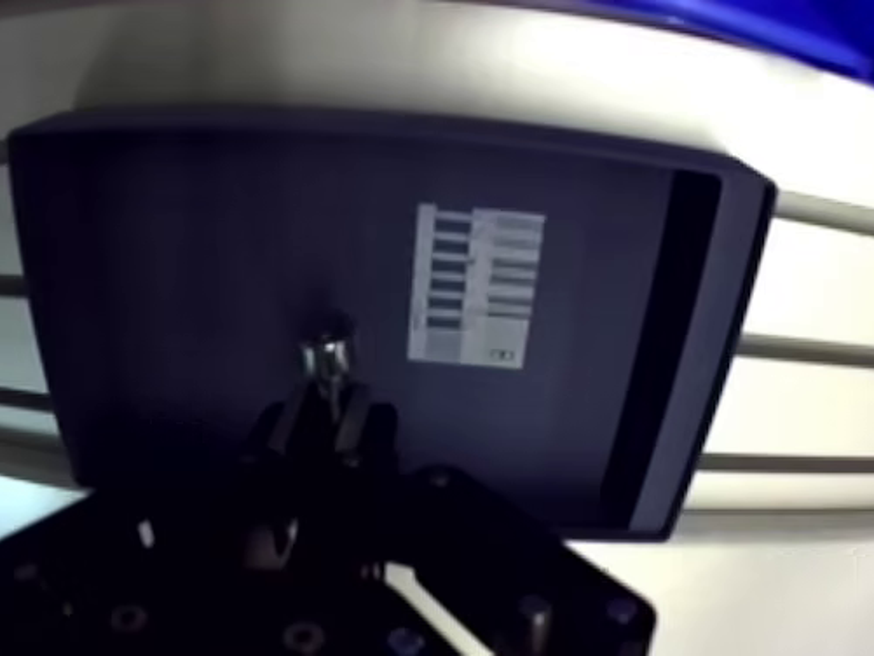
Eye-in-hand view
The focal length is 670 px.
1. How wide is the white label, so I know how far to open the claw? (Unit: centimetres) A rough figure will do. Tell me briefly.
Maybe 4 centimeters.
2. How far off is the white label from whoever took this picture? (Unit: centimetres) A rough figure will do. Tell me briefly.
I'd say 19 centimeters.
